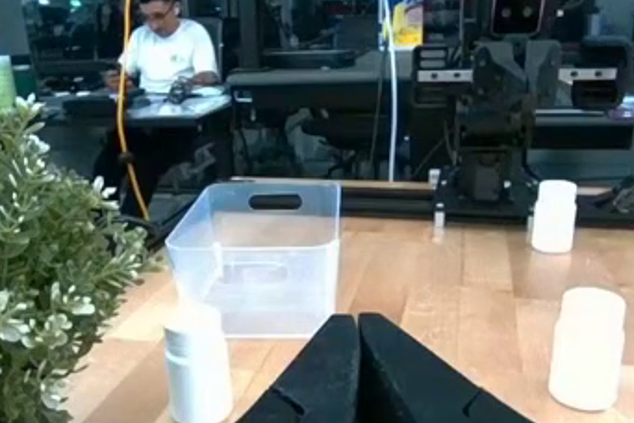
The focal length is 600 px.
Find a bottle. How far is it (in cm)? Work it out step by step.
Pixel: (553, 223)
Endpoints: (552, 180), (552, 253)
Size in pixels = 253 - 180 = 73 px
Physical size ~ 7.6 cm
Depth = focal length * physical size / size in pixels = 600 * 7.6 / 73 = 62.5 cm
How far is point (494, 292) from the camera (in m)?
0.551
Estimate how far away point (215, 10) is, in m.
3.015
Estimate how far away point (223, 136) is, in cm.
263.0
